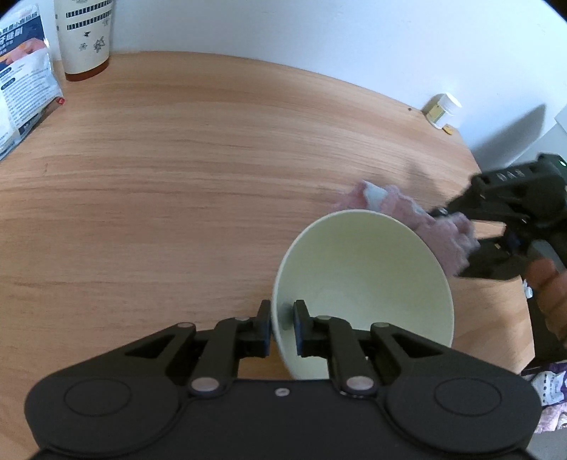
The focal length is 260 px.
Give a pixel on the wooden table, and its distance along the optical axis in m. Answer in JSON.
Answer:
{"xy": [177, 176], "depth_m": 0.197}

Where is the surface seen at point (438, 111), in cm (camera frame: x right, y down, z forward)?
(28.5, -23.5, 37.6)

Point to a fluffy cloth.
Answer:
[389, 201]

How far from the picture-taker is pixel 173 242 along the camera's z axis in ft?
0.573

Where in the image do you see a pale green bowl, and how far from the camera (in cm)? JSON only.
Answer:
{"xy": [361, 276], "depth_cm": 16.8}

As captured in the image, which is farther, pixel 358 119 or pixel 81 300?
pixel 358 119

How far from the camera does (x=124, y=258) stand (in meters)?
0.158

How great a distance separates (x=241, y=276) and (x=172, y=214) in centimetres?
6.9

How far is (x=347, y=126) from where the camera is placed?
297 millimetres

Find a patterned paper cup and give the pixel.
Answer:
(86, 35)

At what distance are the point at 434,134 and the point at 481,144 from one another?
0.821 ft

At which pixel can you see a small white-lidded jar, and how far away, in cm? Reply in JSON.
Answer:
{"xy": [441, 109], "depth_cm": 36.8}

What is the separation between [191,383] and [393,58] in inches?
17.83

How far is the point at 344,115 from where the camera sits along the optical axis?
30.7 cm

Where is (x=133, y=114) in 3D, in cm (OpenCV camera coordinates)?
(-14.8, -12.5, 20.8)

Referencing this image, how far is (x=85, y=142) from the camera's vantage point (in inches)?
7.11

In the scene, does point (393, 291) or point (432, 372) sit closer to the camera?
point (432, 372)

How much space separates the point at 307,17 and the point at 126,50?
9.89 inches

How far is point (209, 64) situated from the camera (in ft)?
0.902

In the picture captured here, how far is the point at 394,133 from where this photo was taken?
33.2 cm

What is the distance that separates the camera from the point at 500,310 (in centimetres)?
26.5

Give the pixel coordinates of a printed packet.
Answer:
(25, 81)

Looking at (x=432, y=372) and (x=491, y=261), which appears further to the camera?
(x=491, y=261)
